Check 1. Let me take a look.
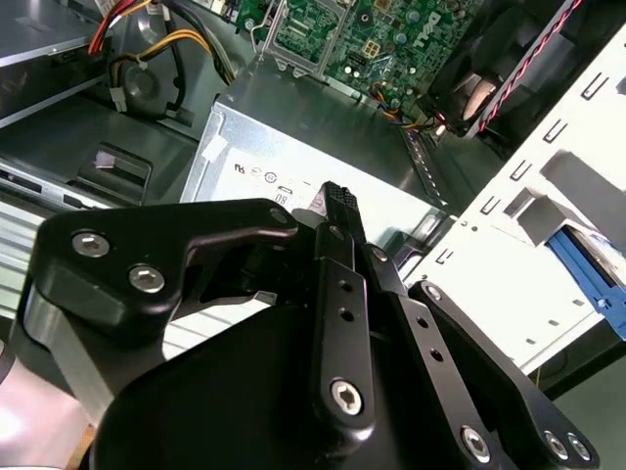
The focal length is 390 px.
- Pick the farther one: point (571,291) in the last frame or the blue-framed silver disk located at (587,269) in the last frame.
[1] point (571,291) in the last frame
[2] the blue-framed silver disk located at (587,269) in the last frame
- 1
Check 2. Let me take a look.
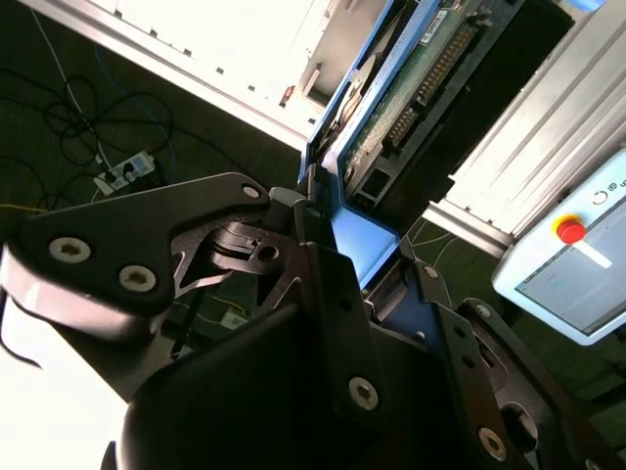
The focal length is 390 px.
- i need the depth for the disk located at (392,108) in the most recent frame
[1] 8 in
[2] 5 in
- 2
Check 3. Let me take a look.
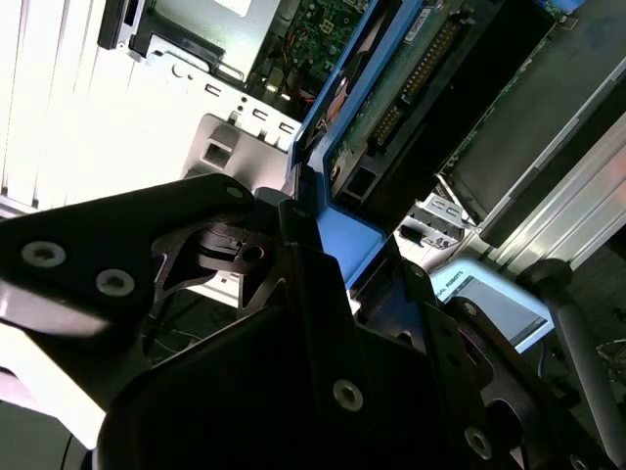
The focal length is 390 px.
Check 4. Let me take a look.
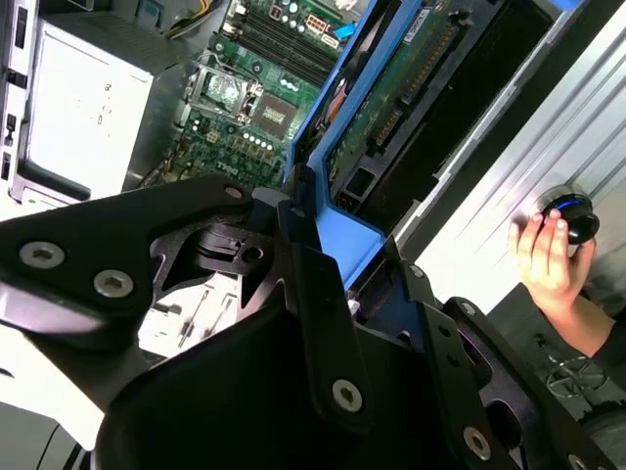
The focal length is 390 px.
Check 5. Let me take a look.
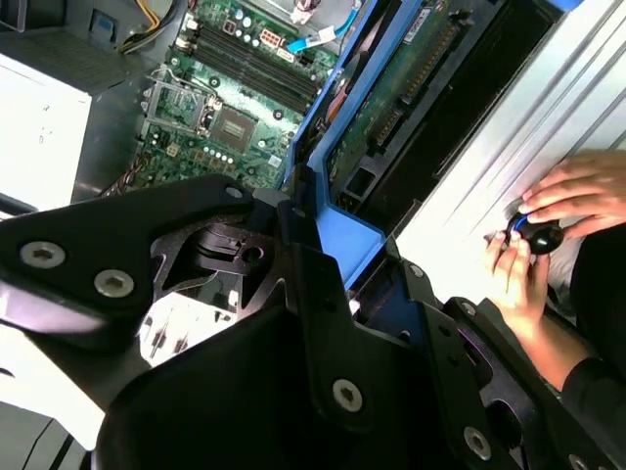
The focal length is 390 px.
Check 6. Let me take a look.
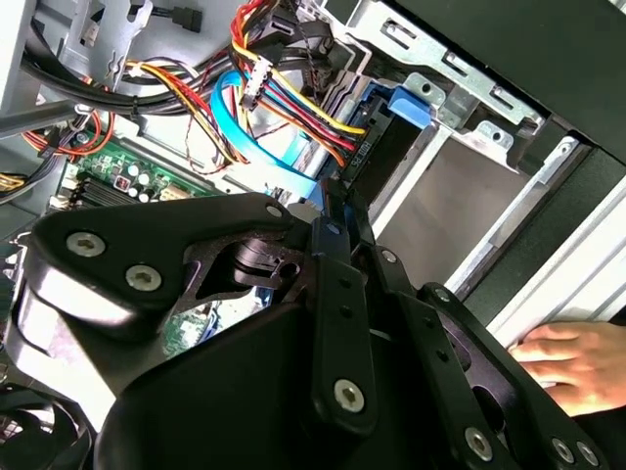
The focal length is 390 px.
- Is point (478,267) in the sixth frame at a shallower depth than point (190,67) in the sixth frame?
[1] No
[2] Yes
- 2
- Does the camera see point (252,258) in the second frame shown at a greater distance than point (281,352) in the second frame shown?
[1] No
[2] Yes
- 2
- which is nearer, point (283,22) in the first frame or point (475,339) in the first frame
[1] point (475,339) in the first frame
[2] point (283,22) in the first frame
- 1
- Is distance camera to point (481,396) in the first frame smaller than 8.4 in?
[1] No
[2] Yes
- 2
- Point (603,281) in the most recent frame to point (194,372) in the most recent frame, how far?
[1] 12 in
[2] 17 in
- 2
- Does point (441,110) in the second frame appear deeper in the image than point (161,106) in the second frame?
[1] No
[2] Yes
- 1
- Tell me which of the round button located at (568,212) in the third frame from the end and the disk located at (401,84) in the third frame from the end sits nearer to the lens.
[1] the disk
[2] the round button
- 1
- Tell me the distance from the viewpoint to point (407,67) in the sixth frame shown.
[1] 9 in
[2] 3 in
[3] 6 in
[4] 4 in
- 3
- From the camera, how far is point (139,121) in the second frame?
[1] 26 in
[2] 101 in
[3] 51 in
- 3
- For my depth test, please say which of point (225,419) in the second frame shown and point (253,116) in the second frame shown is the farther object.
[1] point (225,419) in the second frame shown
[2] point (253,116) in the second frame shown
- 2
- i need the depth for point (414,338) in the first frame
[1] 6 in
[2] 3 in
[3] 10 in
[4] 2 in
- 2
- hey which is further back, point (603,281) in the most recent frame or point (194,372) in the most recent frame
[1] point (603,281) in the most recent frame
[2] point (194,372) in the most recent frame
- 1
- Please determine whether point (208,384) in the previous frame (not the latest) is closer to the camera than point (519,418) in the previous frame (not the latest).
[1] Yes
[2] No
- 1
